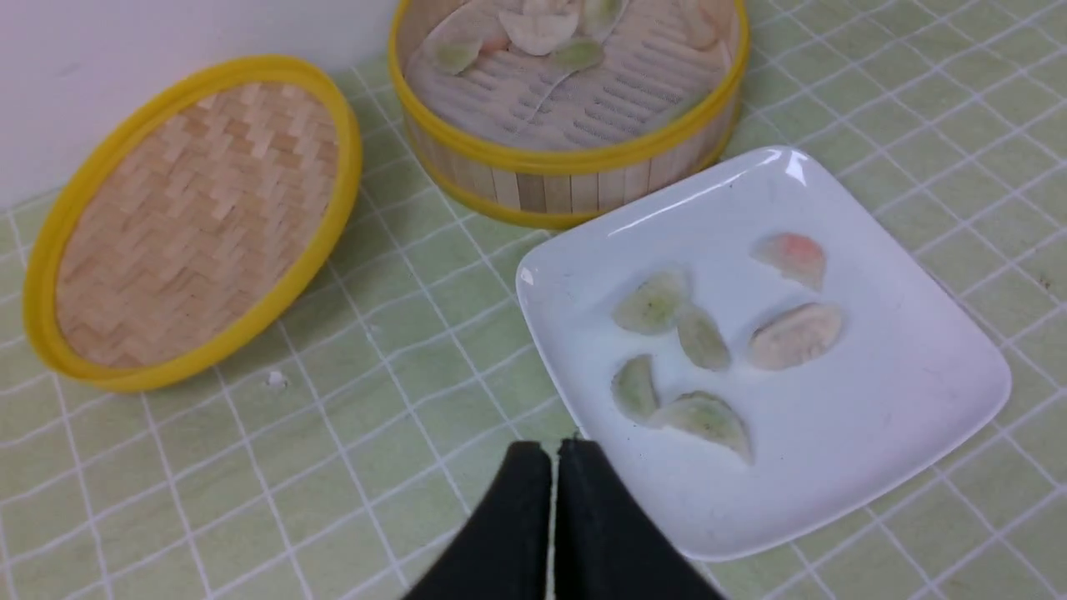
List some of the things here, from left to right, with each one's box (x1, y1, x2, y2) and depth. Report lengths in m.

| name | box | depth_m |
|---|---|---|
| bamboo steamer basket | [23, 56, 362, 392] | 0.542 |
| bamboo steamer basket | [388, 0, 749, 229] | 0.498 |
| white dumpling | [428, 39, 483, 76] | 0.577 |
| white dumpling | [498, 11, 579, 56] | 0.575 |
| white square plate | [517, 148, 1011, 561] | 0.452 |
| white dumpling | [551, 37, 604, 72] | 0.571 |
| white dumpling | [612, 268, 689, 335] | 0.466 |
| white dumpling | [612, 354, 659, 423] | 0.450 |
| white dumpling | [649, 392, 754, 465] | 0.436 |
| white dumpling | [676, 304, 732, 372] | 0.468 |
| white dumpling | [749, 302, 844, 371] | 0.470 |
| white dumpling | [751, 232, 827, 292] | 0.503 |

